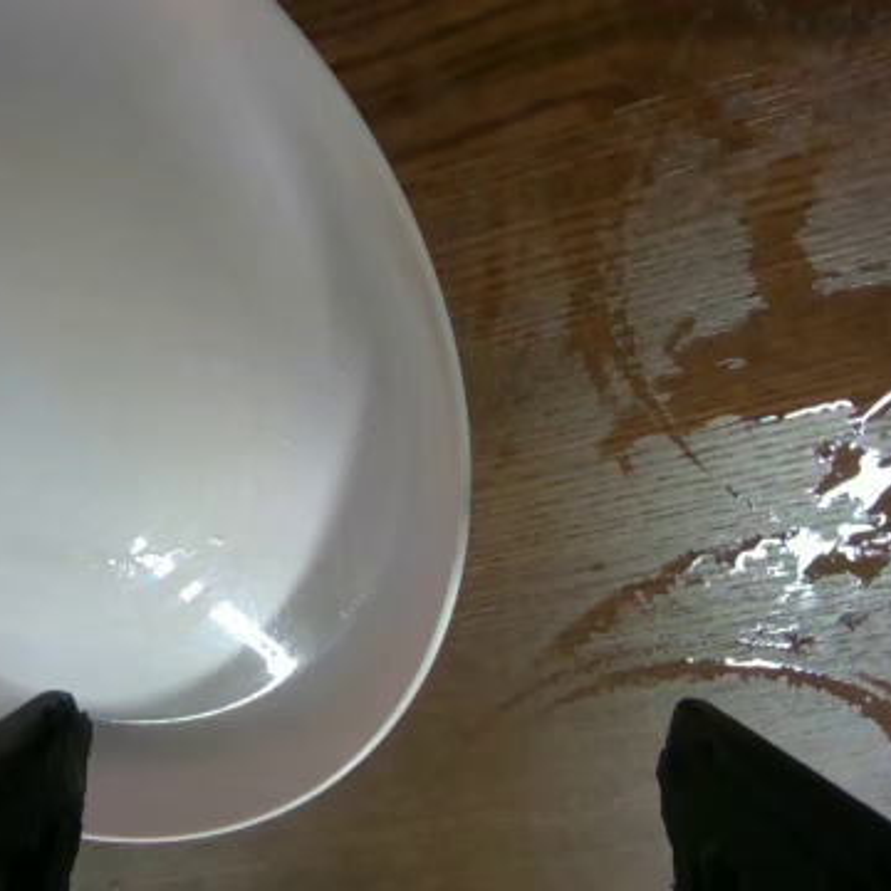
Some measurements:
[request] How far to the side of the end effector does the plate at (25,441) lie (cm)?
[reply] 7.4 left
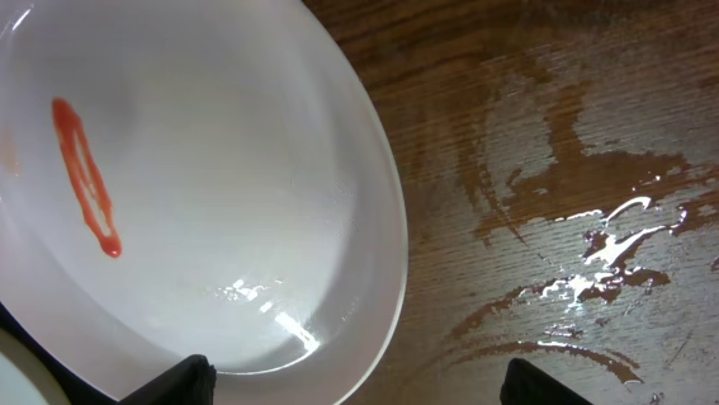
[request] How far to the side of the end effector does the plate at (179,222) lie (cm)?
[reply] 7.5 left
